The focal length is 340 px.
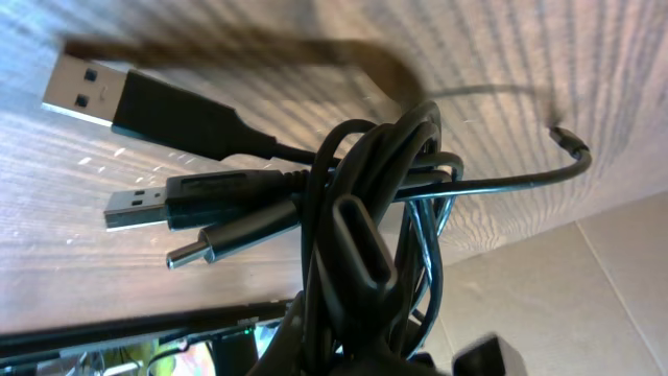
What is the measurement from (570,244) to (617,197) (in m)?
0.22

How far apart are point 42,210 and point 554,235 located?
906mm

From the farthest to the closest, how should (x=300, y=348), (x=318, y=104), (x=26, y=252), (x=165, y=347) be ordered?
(x=165, y=347)
(x=26, y=252)
(x=318, y=104)
(x=300, y=348)

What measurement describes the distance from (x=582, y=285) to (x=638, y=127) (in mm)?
651

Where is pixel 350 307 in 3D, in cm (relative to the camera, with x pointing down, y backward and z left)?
(2.4, -6.9, -0.3)

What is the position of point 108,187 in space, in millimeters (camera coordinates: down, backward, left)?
(-1, -125, 84)

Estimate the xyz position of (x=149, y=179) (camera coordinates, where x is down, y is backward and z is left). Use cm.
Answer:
(-0.4, -12.7, 7.0)

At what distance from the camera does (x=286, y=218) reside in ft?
0.33

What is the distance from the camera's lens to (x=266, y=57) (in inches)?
3.54

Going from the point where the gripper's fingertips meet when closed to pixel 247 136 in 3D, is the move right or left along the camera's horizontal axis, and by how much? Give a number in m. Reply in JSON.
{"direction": "left", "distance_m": 0.023}

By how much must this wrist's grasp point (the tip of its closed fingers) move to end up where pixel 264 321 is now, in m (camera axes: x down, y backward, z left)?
(0.171, -0.428, 0.108)

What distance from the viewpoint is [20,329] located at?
0.910 ft

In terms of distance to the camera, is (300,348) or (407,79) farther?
(407,79)

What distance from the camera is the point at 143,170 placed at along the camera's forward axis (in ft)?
0.40

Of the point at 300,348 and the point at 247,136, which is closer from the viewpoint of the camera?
the point at 300,348

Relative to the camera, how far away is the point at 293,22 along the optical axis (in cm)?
8.2

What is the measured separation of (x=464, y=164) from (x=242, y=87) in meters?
0.15

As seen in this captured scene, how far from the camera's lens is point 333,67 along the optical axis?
100 millimetres

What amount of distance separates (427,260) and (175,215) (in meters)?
0.08

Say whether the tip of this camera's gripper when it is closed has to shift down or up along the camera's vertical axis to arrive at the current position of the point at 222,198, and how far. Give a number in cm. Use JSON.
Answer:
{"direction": "up", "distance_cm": 3.1}

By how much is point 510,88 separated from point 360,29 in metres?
0.08

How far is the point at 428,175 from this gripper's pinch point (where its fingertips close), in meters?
0.05

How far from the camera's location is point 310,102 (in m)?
0.11

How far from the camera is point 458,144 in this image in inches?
6.96

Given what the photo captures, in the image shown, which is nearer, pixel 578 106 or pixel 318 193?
pixel 318 193

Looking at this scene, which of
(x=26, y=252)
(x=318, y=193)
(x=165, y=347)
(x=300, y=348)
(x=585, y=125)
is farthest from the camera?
(x=165, y=347)

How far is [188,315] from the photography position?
16.50 inches
